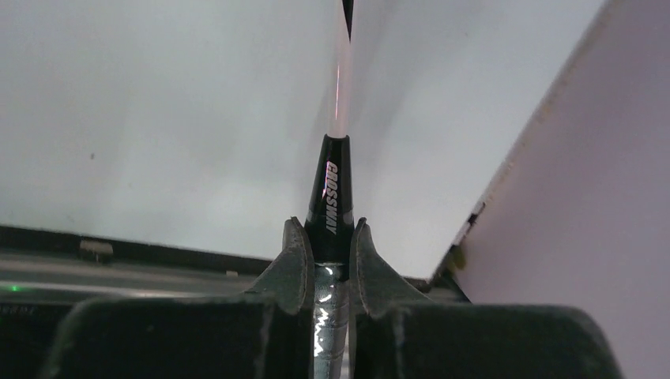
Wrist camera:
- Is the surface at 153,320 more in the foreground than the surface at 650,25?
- Yep
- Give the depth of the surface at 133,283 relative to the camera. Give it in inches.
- 7.0 in
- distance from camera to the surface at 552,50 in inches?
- 7.3 in
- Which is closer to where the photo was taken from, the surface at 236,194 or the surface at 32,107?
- The surface at 32,107
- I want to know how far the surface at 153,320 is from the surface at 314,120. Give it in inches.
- 5.5 in
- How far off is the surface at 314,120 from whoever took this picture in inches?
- 6.5 in
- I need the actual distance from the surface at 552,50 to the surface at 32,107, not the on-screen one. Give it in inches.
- 9.6 in
